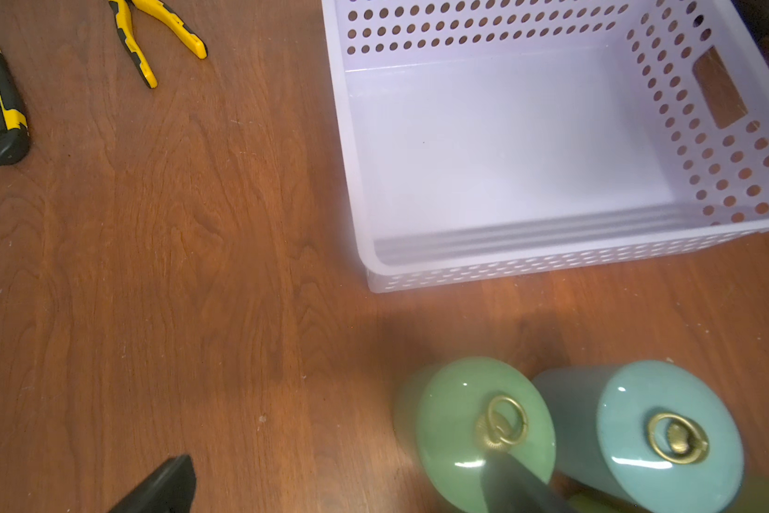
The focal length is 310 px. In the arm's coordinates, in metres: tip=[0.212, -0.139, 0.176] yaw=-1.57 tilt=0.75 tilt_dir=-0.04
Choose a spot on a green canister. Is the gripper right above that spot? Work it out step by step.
Green canister: pixel (470, 408)
Going straight down, the gripper lands at: (336, 412)
Gap right in the image ~ 0.072 m
Gap up in the image ~ 0.009 m
Image right, in the arm's axes = (cos(yaw), sin(yaw)) = (cos(-1.57), sin(-1.57)) = (0.001, -1.000)
Image up, in the arm's axes = (-sin(yaw), cos(yaw)) = (1.000, 0.001)
Move = gap right * image right + gap up * image up = 0.072 * (0.001, -1.000) + 0.009 * (1.000, 0.001) = (0.009, -0.072) m
New position = tip + move = (0.212, -0.139) + (0.009, -0.072) = (0.221, -0.211) m
Distance to move = sqrt(0.009**2 + (-0.072)**2) = 0.073 m
Lined up (within 0.02 m)? 0.073 >= 0.02, so no
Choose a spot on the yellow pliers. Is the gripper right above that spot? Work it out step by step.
Yellow pliers: pixel (194, 41)
Going straight down, the gripper lands at: (336, 412)
Gap right in the image ~ -0.149 m
Gap up in the image ~ 0.348 m
Image right, in the arm's axes = (cos(yaw), sin(yaw)) = (cos(-1.57), sin(-1.57)) = (0.001, -1.000)
Image up, in the arm's axes = (-sin(yaw), cos(yaw)) = (1.000, 0.001)
Move = gap right * image right + gap up * image up = -0.149 * (0.001, -1.000) + 0.348 * (1.000, 0.001) = (0.348, 0.149) m
New position = tip + move = (0.212, -0.139) + (0.348, 0.149) = (0.560, 0.010) m
Distance to move = sqrt(0.348**2 + 0.149**2) = 0.379 m
Lined up (within 0.02 m)? 0.379 >= 0.02, so no
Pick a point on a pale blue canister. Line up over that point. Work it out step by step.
Pale blue canister: pixel (646, 431)
Going straight down, the gripper lands at: (336, 412)
Gap right in the image ~ 0.168 m
Gap up in the image ~ -0.003 m
Image right, in the arm's axes = (cos(yaw), sin(yaw)) = (cos(-1.57), sin(-1.57)) = (0.001, -1.000)
Image up, in the arm's axes = (-sin(yaw), cos(yaw)) = (1.000, 0.001)
Move = gap right * image right + gap up * image up = 0.168 * (0.001, -1.000) + (-0.003) * (1.000, 0.001) = (-0.003, -0.168) m
New position = tip + move = (0.212, -0.139) + (-0.003, -0.168) = (0.209, -0.307) m
Distance to move = sqrt((-0.003)**2 + (-0.168)**2) = 0.168 m
Lined up to begin with (within 0.02 m)? 0.168 >= 0.02, so no
